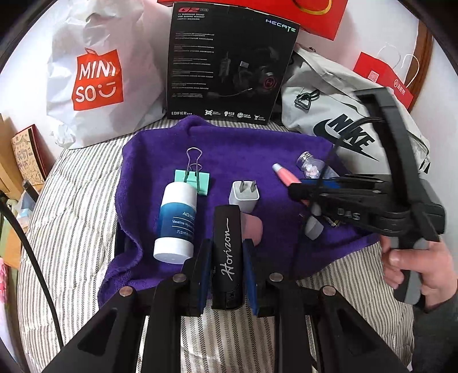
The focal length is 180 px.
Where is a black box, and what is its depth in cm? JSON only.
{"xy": [229, 63], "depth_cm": 23.0}
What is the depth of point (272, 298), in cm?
6.9
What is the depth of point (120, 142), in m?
0.26
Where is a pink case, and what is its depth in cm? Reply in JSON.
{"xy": [253, 227], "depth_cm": 17.3}
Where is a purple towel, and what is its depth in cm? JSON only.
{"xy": [243, 149], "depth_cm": 26.8}
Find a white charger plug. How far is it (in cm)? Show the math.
Position in the image: (243, 196)
Opposite edges: (230, 192), (258, 199)
Apparent size = √((258 - 230)² + (199 - 192)²) = 29 px
Real size ≈ 3.1 cm
Distance = focal length · real size / apparent size = 180 · 3.1 / 29 = 19.2 cm
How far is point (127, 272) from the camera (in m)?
0.12
